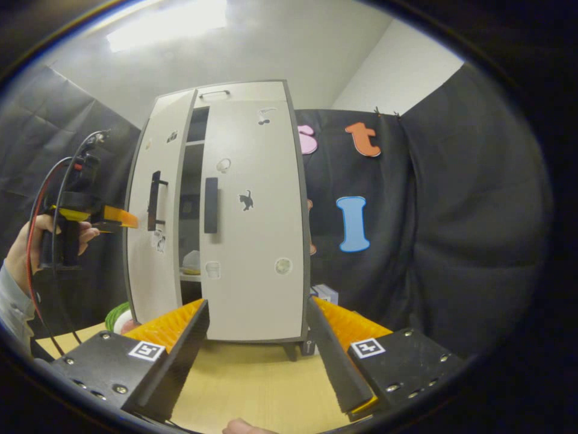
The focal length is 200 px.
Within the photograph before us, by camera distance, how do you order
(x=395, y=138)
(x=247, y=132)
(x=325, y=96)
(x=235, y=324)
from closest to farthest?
1. (x=235, y=324)
2. (x=247, y=132)
3. (x=395, y=138)
4. (x=325, y=96)

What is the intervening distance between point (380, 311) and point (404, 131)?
127.4 centimetres

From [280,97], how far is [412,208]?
933 mm

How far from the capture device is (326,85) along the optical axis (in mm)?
1743

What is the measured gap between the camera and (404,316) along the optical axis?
894 mm

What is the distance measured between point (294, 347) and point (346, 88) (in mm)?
2545

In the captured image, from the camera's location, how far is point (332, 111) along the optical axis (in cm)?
107.1

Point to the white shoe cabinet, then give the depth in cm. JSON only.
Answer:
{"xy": [237, 96], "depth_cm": 53.9}

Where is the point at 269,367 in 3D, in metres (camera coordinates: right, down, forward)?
(-0.028, 0.471, 0.377)

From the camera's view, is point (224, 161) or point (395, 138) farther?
point (395, 138)

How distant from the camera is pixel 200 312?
111 millimetres

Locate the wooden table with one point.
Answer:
(255, 380)

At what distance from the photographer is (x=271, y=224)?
1.527 ft

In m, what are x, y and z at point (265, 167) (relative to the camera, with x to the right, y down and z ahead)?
(-0.058, -0.147, 0.488)

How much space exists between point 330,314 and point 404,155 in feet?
3.997

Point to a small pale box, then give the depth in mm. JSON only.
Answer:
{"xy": [325, 293], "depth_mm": 562}

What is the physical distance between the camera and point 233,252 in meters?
0.448

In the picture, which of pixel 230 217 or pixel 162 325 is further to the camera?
pixel 230 217

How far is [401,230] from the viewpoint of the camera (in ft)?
3.119

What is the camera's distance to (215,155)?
49.0 centimetres
